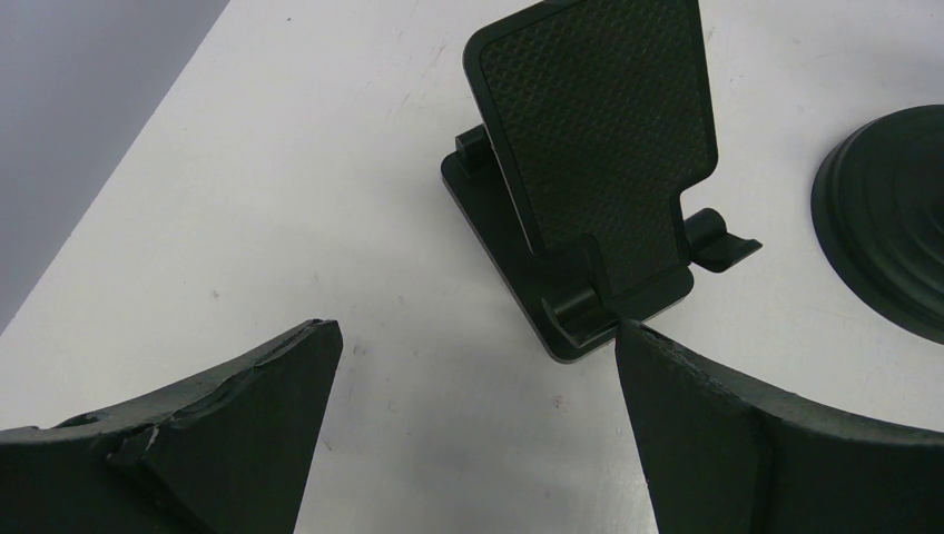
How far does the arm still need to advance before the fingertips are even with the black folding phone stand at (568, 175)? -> approx. 3.5 centimetres
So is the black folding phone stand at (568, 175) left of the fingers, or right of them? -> right
